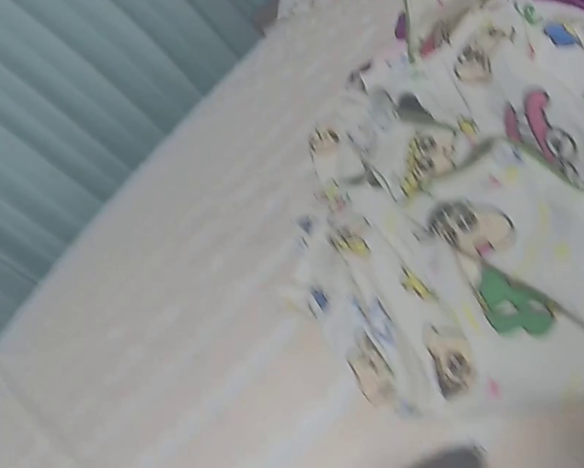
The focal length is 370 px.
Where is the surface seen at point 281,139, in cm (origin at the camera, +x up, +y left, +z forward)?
(12.9, 1.1, 52.8)

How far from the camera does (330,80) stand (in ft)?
1.854

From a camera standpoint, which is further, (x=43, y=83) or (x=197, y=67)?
(x=197, y=67)

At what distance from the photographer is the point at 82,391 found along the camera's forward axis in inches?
15.78

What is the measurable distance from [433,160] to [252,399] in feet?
0.660

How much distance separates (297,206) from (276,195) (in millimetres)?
50

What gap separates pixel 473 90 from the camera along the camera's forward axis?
0.212m

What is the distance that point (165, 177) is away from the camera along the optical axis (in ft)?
2.593

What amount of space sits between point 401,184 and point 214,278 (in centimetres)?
22.3

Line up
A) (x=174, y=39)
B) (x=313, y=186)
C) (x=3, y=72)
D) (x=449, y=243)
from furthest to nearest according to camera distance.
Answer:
(x=174, y=39) > (x=3, y=72) > (x=313, y=186) > (x=449, y=243)

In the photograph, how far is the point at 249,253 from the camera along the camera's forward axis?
0.390m

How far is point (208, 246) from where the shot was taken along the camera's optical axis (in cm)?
45.4

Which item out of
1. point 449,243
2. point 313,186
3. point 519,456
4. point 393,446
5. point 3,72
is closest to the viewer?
point 519,456

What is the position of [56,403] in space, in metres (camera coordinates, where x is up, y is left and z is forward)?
(-0.233, 0.330, 0.423)

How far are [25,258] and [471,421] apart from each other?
1.558m

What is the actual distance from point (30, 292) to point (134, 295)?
116.5 centimetres

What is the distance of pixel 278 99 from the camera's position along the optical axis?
0.644 metres

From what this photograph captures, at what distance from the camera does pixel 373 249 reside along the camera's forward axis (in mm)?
243

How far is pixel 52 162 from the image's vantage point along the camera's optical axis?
47.81 inches

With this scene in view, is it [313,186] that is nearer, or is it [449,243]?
[449,243]

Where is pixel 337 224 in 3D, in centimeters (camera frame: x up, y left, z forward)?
(0.7, -3.3, 27.9)

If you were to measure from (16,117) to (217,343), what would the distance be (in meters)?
1.306

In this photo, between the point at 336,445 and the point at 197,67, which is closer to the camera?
the point at 336,445
